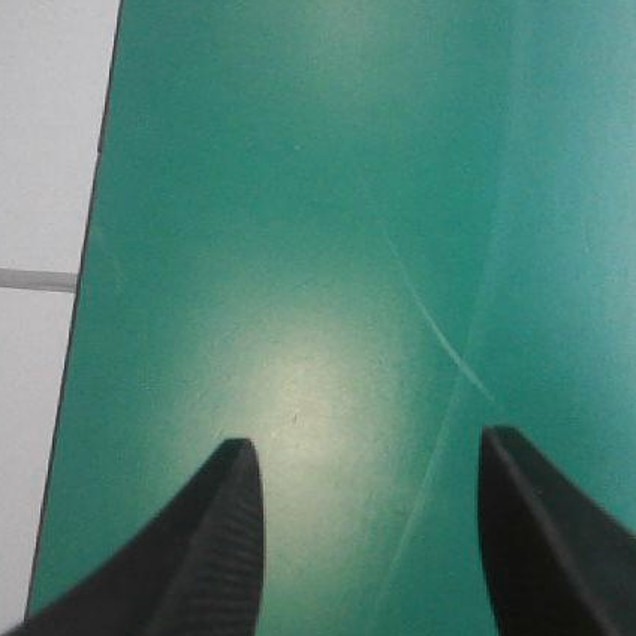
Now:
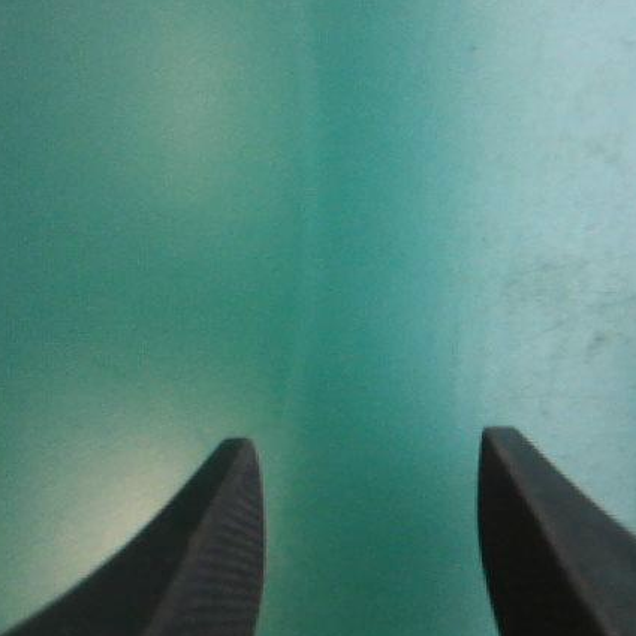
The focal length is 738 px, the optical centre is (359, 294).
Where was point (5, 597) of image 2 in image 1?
[219, 408]
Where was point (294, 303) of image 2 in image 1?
[498, 141]
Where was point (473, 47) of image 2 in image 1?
out of view
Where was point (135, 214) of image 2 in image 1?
[336, 49]
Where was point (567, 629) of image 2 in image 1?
on the gripper
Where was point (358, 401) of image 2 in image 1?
[564, 245]
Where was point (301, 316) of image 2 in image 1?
[506, 155]
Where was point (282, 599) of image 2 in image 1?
[476, 431]
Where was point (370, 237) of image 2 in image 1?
[587, 68]
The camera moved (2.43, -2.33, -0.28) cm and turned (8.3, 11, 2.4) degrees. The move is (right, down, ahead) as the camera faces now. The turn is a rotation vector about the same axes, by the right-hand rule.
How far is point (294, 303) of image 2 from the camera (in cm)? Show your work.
Match in image 1: (498, 141)
Lens distortion: small
Without the rotation = (498, 141) rotated by (-8.3, -11, -2.4) degrees = (349, 249)
Shift in x = 349 - 294 = 55 px
Pixels from centre = 349 - 359 = -10 px
Depth = (focal length · move right - pixels from centre · move ahead) / shift = (738 · 2.43 - (-10) · (-0.28)) / 55 = (1793.34 - 2.8) / 55 = 1790.54 / 55 = 32.6 cm
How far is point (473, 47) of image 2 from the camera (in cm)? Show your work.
Match in image 1: out of view, so can't triangulate
Depth by eye ≈ 34.3 cm
